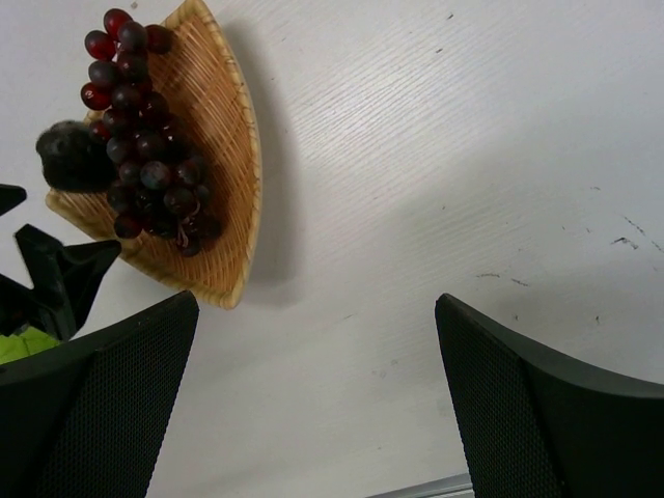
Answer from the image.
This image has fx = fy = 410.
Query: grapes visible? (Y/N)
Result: Y
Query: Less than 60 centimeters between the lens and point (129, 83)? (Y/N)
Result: Y
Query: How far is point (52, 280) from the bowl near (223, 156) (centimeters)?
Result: roughly 15.3 centimeters
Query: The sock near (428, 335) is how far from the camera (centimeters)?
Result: can't see any sock
